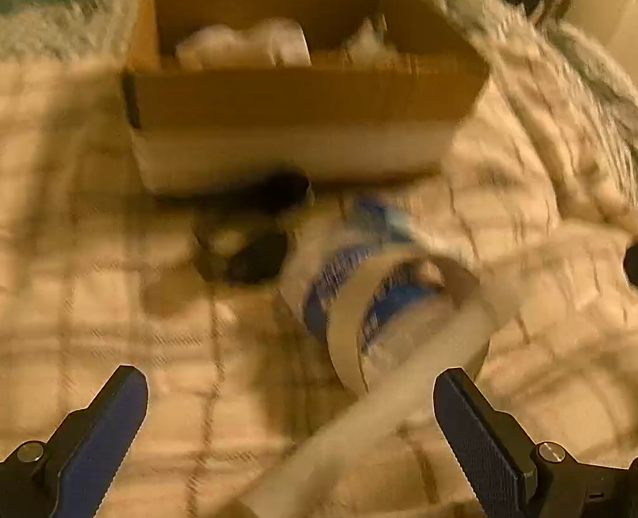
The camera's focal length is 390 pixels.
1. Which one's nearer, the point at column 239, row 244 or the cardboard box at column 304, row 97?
The cardboard box at column 304, row 97.
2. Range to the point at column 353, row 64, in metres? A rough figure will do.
0.18 m.
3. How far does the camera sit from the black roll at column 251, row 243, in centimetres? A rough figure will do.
21 cm.
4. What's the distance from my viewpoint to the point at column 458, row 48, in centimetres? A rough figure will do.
23 cm.
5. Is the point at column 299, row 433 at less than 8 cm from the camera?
No.
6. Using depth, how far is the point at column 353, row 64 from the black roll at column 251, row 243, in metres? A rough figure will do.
0.11 m.
